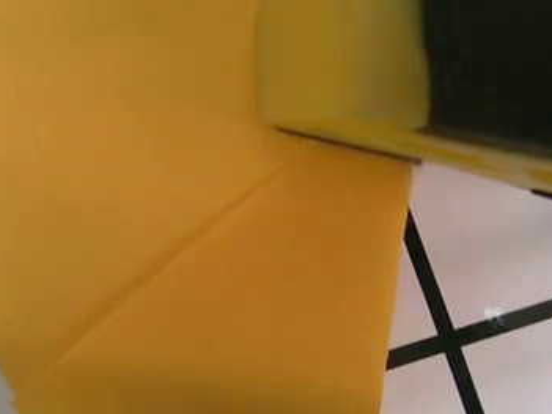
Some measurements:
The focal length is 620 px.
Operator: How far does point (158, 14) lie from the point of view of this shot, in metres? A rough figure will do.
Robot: 0.13 metres
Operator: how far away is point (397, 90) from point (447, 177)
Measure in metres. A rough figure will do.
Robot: 0.10 metres
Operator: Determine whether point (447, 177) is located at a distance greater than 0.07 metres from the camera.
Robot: yes
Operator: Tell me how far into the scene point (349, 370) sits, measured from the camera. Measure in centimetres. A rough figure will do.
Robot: 12 centimetres
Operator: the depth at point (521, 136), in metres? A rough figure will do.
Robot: 0.04 metres
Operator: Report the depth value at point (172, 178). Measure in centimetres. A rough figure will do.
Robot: 12 centimetres
